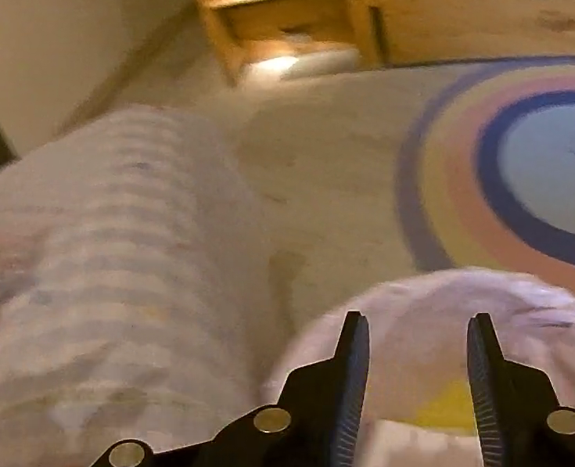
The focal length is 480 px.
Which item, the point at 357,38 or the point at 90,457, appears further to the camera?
the point at 357,38

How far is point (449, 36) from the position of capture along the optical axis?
1128mm

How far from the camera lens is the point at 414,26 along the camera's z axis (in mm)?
1142

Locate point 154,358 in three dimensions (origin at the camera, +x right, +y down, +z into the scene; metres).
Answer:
(-0.085, 0.075, 0.283)

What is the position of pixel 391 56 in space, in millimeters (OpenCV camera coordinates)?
(267, -480, 1225)

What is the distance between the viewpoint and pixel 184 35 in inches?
80.19

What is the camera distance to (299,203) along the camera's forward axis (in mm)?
965

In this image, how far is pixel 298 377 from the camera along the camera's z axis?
0.316ft

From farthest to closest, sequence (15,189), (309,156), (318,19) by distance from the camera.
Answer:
(318,19), (309,156), (15,189)

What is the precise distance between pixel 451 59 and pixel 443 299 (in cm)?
97.1

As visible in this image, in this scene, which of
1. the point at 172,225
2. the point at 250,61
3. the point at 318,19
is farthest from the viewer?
the point at 250,61

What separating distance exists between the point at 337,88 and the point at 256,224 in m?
0.73

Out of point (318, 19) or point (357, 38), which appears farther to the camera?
point (318, 19)

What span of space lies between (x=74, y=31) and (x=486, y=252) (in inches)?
62.31

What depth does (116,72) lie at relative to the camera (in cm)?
179.0

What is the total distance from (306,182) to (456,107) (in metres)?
0.39

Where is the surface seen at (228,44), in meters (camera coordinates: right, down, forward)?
(-0.207, -0.575, 1.415)

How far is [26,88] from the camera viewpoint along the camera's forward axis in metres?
1.38

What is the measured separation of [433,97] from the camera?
109.3 centimetres

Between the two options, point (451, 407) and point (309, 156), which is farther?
point (309, 156)

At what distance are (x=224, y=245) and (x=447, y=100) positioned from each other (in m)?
0.80

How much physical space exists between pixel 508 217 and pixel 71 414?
74.3cm

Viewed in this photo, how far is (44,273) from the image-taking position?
1.108 feet
